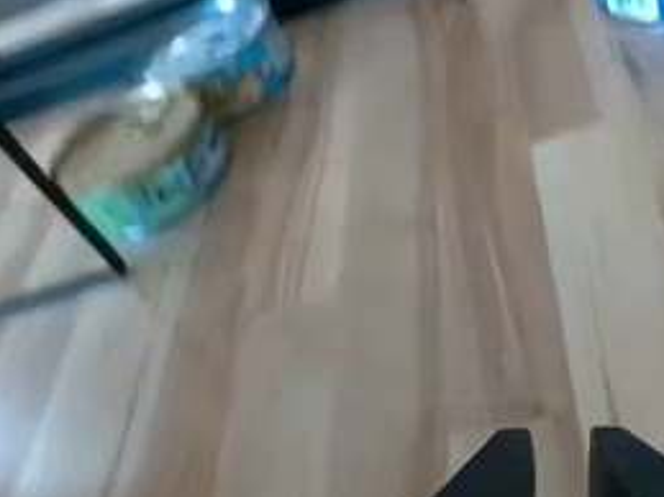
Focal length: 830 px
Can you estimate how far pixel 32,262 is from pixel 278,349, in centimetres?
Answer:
19.3
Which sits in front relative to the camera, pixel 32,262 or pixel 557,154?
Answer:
pixel 557,154
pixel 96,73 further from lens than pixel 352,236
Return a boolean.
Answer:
true
